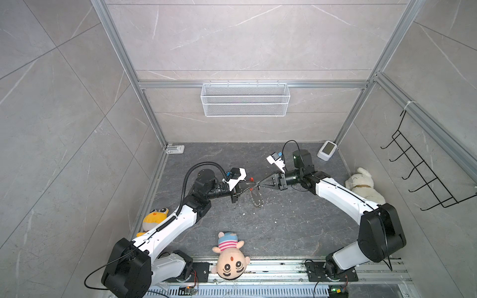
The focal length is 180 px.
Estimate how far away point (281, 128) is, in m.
1.182
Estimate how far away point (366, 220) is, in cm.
44.1
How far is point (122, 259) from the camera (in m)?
0.445
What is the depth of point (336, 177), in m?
1.062
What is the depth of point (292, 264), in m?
0.782
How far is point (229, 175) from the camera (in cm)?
58.6
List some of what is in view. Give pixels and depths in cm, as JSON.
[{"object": "plush doll striped hat", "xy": [232, 262], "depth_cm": 70.1}, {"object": "white digital clock device", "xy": [329, 148], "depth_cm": 114.9}, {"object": "white wire mesh basket", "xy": [272, 102], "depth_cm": 89.9}]
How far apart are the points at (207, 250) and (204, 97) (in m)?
0.730
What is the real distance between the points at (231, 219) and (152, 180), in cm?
55.8
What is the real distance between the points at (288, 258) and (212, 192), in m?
0.479
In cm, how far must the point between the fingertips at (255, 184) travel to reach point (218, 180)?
15.8
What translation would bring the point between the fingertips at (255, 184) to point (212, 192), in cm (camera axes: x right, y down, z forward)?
-15.5, 1.9, -7.2
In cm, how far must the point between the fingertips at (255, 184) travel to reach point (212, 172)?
18.5
